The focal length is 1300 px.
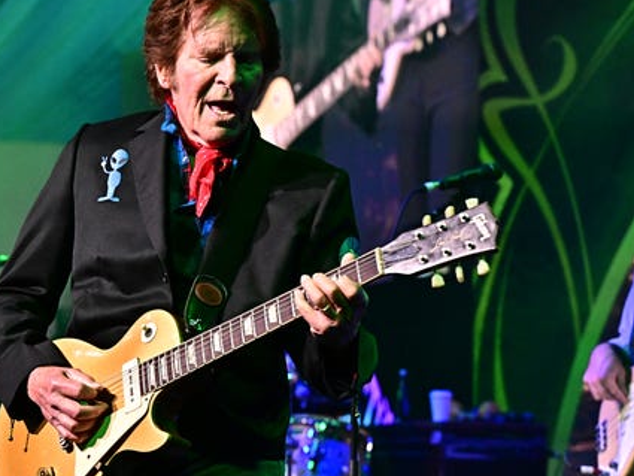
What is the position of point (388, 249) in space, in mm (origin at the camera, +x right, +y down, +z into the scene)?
(144, 24, 2626)

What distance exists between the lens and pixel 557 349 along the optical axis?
6.85 metres

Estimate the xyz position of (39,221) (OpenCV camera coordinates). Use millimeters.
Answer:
(-630, -37, 2939)

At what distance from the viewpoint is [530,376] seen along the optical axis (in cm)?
698

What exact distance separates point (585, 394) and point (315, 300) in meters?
4.41

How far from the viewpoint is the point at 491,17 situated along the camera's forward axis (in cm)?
720

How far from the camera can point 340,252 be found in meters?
2.81

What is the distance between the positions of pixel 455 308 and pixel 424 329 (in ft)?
0.69

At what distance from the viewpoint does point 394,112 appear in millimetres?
7623

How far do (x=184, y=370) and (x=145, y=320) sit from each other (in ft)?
0.54

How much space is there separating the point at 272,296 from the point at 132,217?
37 cm

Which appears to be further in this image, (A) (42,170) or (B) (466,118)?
(A) (42,170)

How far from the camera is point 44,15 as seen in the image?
27.2 feet

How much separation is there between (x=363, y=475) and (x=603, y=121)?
2.19 metres

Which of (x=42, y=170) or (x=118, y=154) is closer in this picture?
(x=118, y=154)

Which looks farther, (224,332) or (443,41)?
(443,41)

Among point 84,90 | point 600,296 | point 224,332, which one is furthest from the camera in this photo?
point 84,90

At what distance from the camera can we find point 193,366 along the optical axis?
2640 mm

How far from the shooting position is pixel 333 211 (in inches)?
112

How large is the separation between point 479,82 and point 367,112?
0.83 m

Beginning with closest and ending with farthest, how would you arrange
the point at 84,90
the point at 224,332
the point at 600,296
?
the point at 224,332 < the point at 600,296 < the point at 84,90

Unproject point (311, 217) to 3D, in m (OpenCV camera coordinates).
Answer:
(-0.01, -0.05, 2.83)

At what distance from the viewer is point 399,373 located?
7255mm
